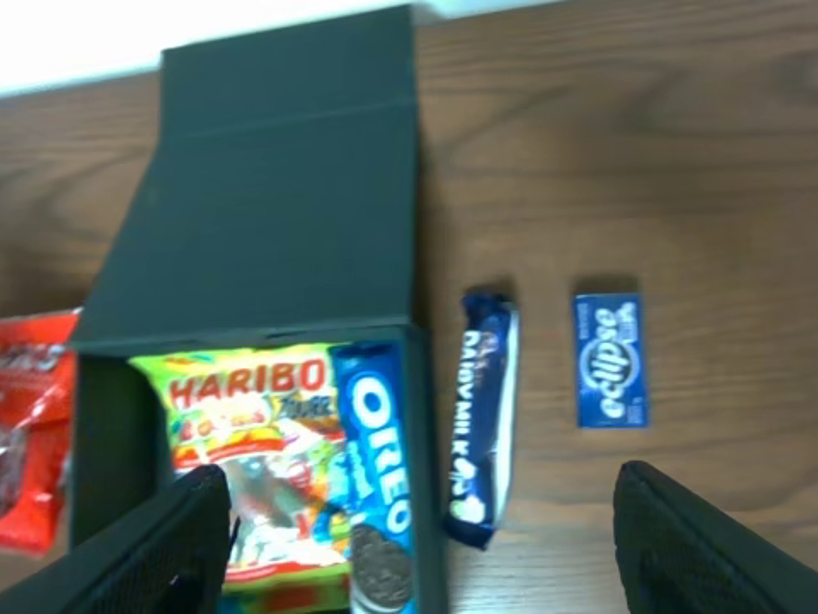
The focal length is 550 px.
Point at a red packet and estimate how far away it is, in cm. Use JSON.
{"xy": [12, 440], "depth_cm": 36.2}
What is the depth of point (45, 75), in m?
0.457
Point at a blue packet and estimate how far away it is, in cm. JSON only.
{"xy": [481, 446], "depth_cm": 32.0}
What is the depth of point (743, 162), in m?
0.342
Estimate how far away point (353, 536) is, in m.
0.305
